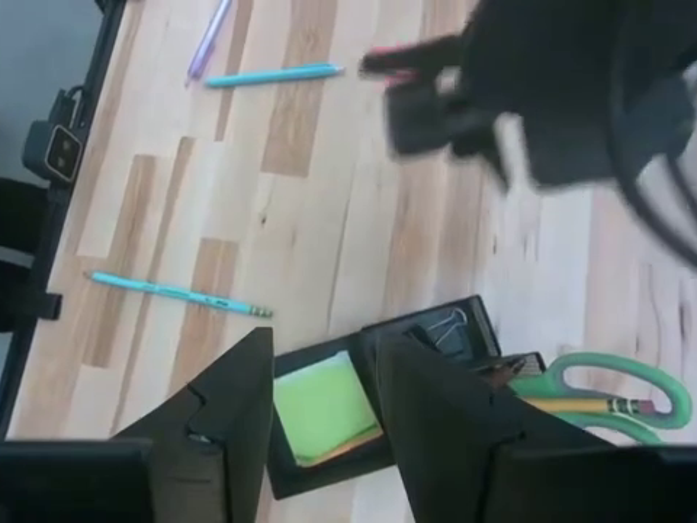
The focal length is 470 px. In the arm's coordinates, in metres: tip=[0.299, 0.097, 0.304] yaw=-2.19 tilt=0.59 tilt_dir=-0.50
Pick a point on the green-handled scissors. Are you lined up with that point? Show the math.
Green-handled scissors: pixel (543, 385)
Spot straight below the gripper: (324, 366)
Offset right in the picture: about 0.141 m
Offset up in the picture: about -0.015 m
Picture right, in the arm's axes = (cos(yaw), sin(yaw)) = (cos(-2.19), sin(-2.19)) = (-0.580, -0.814)
Picture up, in the arm's axes = (-sin(yaw), cos(yaw)) = (0.814, -0.580)
Move = offset right * picture right + offset up * picture up = 0.141 * (-0.580, -0.814) + (-0.015) * (0.814, -0.580) = (-0.094, -0.106) m
Goal = tip + move = (0.299, 0.097) + (-0.094, -0.106) = (0.205, -0.009) m
Length of the move = sqrt((-0.094)^2 + (-0.106)^2) = 0.142 m
Lined up (within 0.02 m)? 0.142 >= 0.02, so no
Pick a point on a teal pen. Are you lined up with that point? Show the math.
Teal pen: pixel (108, 278)
Spot straight below the gripper: (324, 366)
Offset right in the picture: about -0.205 m
Offset up in the picture: about 0.082 m
Picture right, in the arm's axes = (cos(yaw), sin(yaw)) = (cos(-2.19), sin(-2.19)) = (-0.580, -0.814)
Picture up, in the arm's axes = (-sin(yaw), cos(yaw)) = (0.814, -0.580)
Move = offset right * picture right + offset up * picture up = -0.205 * (-0.580, -0.814) + 0.082 * (0.814, -0.580) = (0.186, 0.119) m
Goal = tip + move = (0.299, 0.097) + (0.186, 0.119) = (0.485, 0.216) m
Length of the move = sqrt(0.186^2 + 0.119^2) = 0.221 m
Lined up (within 0.02 m)? 0.221 >= 0.02, so no
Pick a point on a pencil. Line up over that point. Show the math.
Pencil: pixel (601, 406)
Spot straight below the gripper: (324, 366)
Offset right in the picture: about 0.159 m
Offset up in the picture: about -0.025 m
Picture right, in the arm's axes = (cos(yaw), sin(yaw)) = (cos(-2.19), sin(-2.19)) = (-0.580, -0.814)
Picture up, in the arm's axes = (-sin(yaw), cos(yaw)) = (0.814, -0.580)
Move = offset right * picture right + offset up * picture up = 0.159 * (-0.580, -0.814) + (-0.025) * (0.814, -0.580) = (-0.113, -0.115) m
Goal = tip + move = (0.299, 0.097) + (-0.113, -0.115) = (0.186, -0.018) m
Length of the move = sqrt((-0.113)^2 + (-0.115)^2) = 0.161 m
Lined up already (within 0.02 m)? 0.161 >= 0.02, so no
